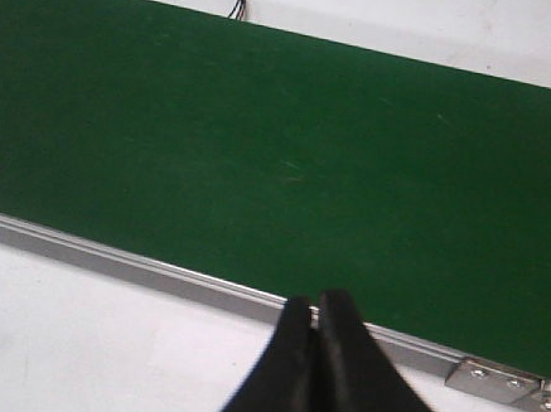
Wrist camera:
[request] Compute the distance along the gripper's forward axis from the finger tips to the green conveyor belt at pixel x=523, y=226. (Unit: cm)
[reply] 16.1 cm
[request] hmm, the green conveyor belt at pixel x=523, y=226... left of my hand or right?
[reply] Right
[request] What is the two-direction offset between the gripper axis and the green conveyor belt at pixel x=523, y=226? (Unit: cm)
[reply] Right: 9.7 cm and down: 5.3 cm
